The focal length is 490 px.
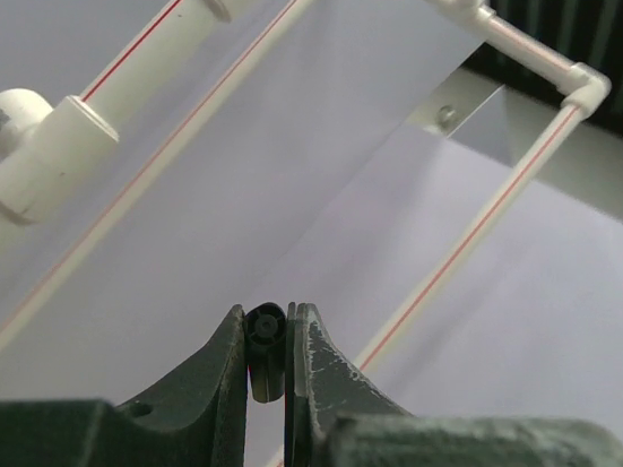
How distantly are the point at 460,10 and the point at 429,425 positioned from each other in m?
0.584

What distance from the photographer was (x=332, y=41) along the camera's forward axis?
809 mm

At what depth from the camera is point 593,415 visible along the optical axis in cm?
72.2

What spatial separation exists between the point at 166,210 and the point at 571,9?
2551mm

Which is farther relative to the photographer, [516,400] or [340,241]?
[340,241]

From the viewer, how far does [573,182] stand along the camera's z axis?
109.21 inches

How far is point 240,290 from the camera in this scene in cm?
99.6

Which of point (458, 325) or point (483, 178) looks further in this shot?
point (483, 178)

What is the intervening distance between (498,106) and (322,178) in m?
0.569

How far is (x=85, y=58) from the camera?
0.554 metres

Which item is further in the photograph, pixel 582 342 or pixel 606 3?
pixel 606 3

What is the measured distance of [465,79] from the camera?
3096 millimetres

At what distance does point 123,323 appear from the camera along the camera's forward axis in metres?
0.813

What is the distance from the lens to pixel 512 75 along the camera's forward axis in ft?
9.826

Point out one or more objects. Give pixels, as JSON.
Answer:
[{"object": "small black cap", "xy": [267, 346]}]

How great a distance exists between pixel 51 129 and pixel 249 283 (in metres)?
0.788

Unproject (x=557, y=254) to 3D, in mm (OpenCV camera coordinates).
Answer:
(426, 37, 843)

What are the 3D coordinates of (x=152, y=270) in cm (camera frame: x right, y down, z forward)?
(-26.3, 6.1, 79.5)
